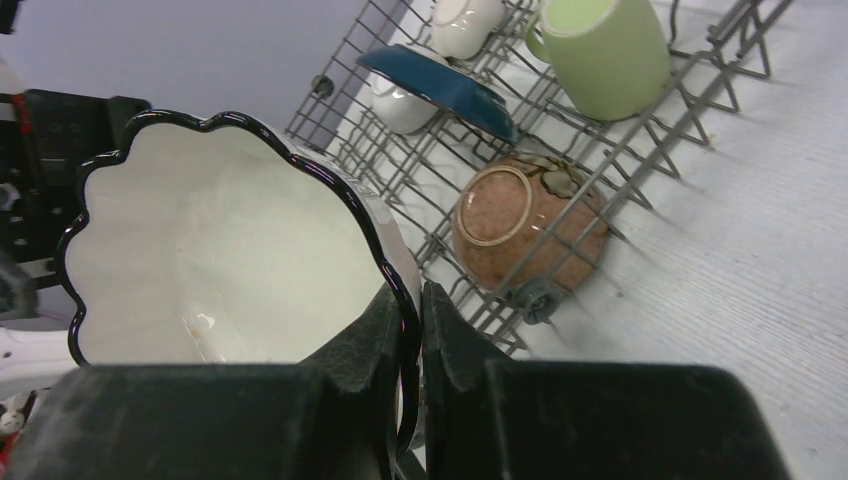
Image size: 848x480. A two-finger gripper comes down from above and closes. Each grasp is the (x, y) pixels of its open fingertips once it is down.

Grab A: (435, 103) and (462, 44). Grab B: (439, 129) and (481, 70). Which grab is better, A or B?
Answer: B

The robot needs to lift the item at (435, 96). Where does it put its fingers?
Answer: [[411, 112], [446, 53]]

